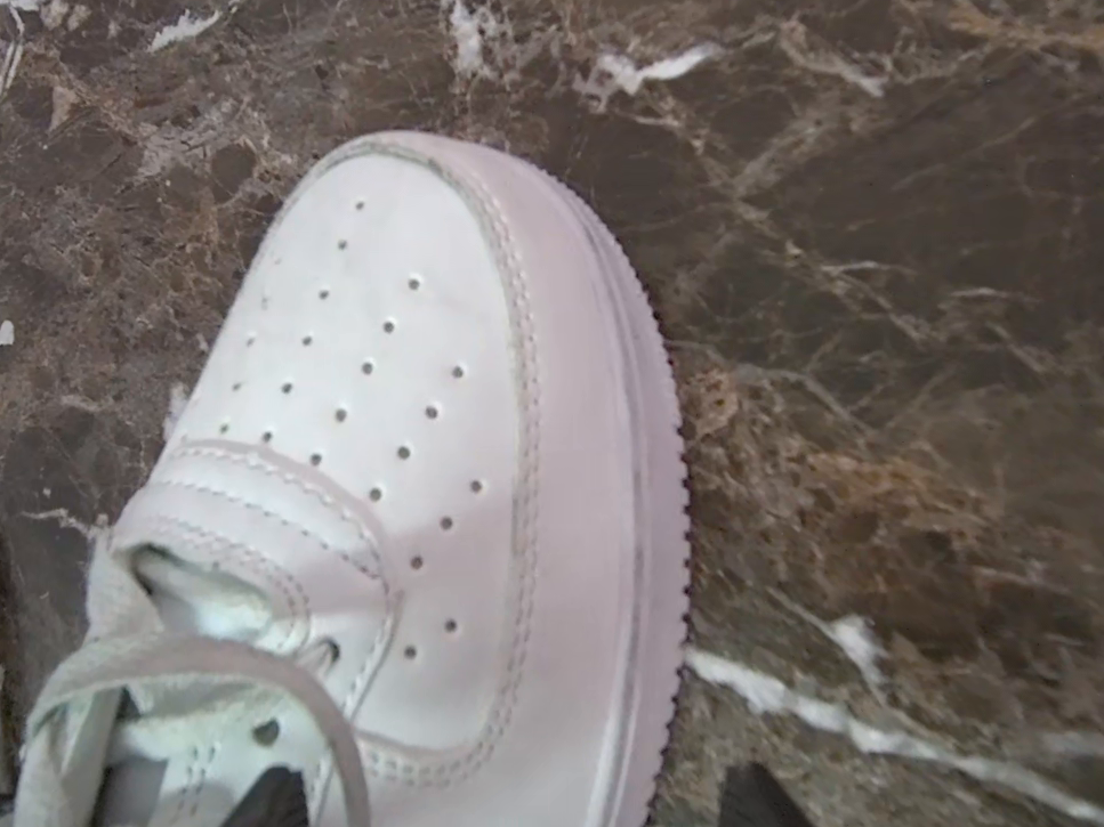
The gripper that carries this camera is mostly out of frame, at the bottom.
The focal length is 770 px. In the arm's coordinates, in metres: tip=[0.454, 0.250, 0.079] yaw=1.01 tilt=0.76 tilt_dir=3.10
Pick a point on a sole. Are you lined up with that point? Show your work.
Sole: at (653, 515)
Going straight down, the gripper lands at: (589, 741)
Gap right in the image: about 0.008 m
Gap up in the image: about 0.034 m
Image right, in the arm's axes = (cos(yaw), sin(yaw)) = (cos(1.01), sin(1.01)) = (0.532, 0.847)
Image up, in the arm's axes = (-sin(yaw), cos(yaw)) = (-0.847, 0.532)
Move = gap right * image right + gap up * image up = 0.008 * (0.532, 0.847) + 0.034 * (-0.847, 0.532) = (-0.025, 0.025) m
New position = tip + move = (0.454, 0.250) + (-0.025, 0.025) = (0.429, 0.275) m
Distance to move = sqrt((-0.025)^2 + 0.025^2) = 0.035 m
Lined up (within 0.02 m)? 0.035 >= 0.02, so no
